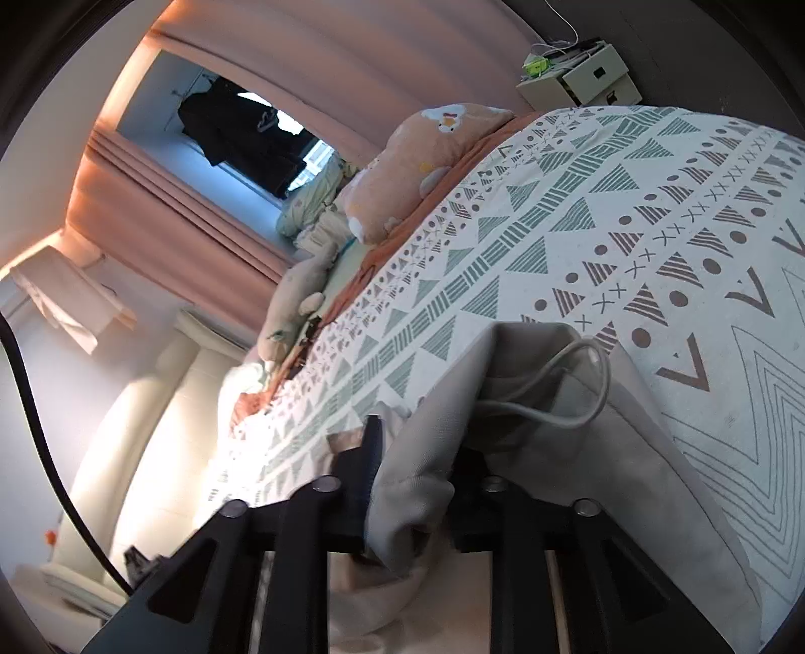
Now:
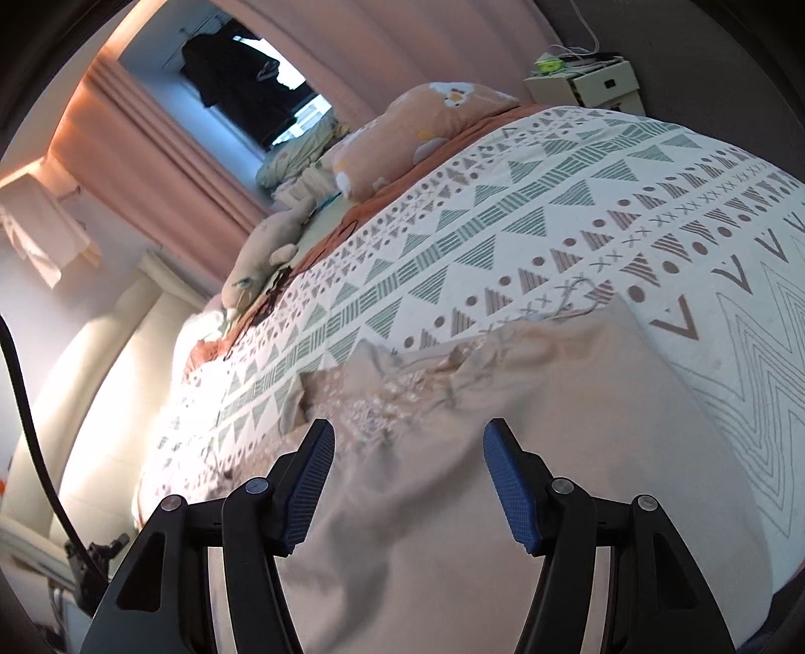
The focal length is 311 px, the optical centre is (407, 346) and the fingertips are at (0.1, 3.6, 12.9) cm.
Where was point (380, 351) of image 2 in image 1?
[394, 414]
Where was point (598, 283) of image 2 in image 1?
[601, 328]
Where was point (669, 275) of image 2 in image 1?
[678, 310]
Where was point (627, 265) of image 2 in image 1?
[631, 302]
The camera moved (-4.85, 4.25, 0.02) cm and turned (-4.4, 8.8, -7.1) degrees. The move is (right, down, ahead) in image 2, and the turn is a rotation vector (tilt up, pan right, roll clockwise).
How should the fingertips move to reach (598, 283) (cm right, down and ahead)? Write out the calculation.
Match in image 1: (601, 328)
Lens distortion: too large to triangulate
Estimated depth ≈ 24.1 cm
Right of the camera ≈ 17.5 cm
Down from the camera ≈ -5.8 cm
Offset = (right, down, depth) - fingertips = (17.5, -5.8, 24.1) - (0.1, 3.6, 12.9) = (17.4, -9.4, 11.2) cm
Would closing now pinch that exact spot? no
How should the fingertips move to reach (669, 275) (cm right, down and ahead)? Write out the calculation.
Match in image 1: (678, 310)
Lens distortion: too large to triangulate
Estimated depth ≈ 18.9 cm
Right of the camera ≈ 22.5 cm
Down from the camera ≈ -6.1 cm
Offset = (right, down, depth) - fingertips = (22.5, -6.1, 18.9) - (0.1, 3.6, 12.9) = (22.4, -9.7, 6.0) cm
Would closing now pinch that exact spot? no
